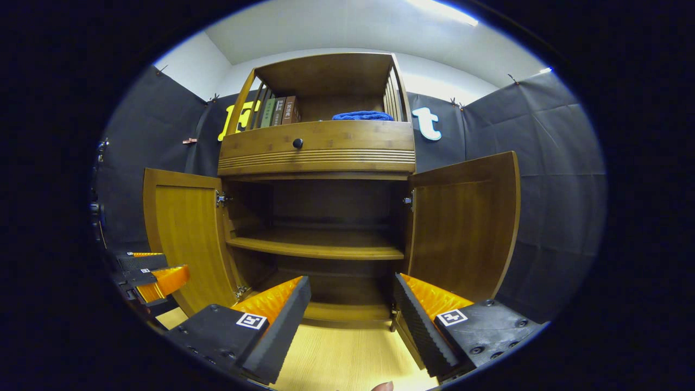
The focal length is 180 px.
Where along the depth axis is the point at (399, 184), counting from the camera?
Looks like 0.534 metres.
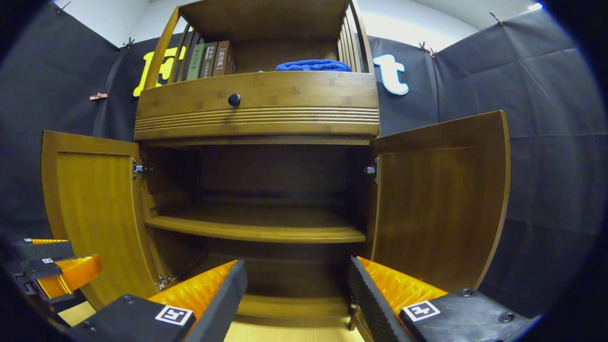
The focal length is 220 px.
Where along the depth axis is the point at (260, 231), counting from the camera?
Looks like 0.489 metres.
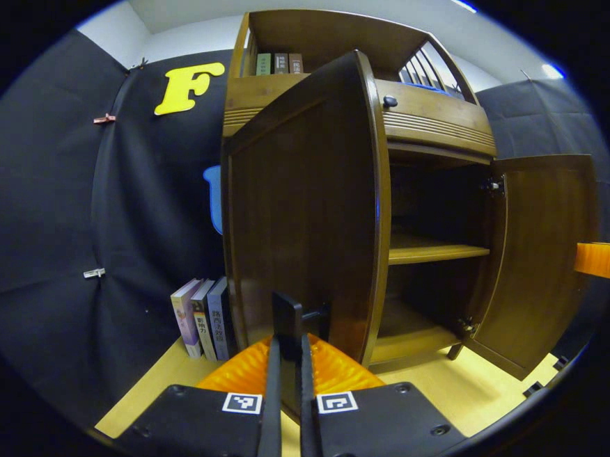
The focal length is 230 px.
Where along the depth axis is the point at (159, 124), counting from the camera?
Looks like 0.655 metres.
